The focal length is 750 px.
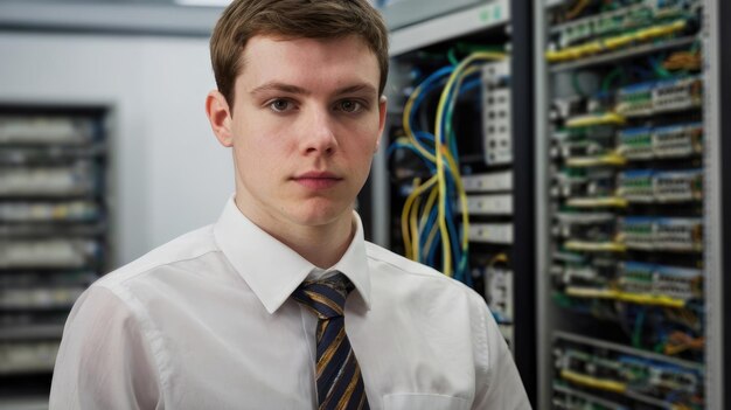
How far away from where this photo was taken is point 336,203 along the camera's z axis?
3.40 ft

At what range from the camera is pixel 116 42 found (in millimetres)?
4949

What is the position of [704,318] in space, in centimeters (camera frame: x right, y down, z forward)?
(97, 32, 215)

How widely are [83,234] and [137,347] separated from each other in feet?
12.6

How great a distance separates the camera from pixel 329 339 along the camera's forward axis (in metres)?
1.08

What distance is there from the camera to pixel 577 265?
8.25 ft

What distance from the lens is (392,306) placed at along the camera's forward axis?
1217 mm

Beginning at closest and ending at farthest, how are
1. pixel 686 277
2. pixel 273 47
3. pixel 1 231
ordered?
pixel 273 47 < pixel 686 277 < pixel 1 231

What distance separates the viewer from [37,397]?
446 cm

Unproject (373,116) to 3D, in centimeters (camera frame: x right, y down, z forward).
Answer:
(1, -13, 109)

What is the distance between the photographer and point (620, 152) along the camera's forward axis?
7.70 feet

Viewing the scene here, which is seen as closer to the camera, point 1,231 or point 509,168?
point 509,168

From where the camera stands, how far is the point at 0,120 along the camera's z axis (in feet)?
14.5

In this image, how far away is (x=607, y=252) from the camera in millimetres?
2502

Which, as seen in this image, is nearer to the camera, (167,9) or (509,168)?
(509,168)

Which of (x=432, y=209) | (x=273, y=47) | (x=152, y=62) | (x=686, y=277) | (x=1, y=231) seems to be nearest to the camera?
(x=273, y=47)

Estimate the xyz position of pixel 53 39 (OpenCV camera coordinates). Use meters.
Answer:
(-1.92, -1.02, 4.63)

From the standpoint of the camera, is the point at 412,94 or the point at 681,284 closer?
the point at 681,284

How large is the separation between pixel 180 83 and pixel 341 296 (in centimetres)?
437

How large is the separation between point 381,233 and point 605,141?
0.85 m

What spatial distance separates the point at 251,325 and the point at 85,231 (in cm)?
372

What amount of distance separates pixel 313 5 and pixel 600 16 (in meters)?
1.53

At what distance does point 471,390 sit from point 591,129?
152 cm
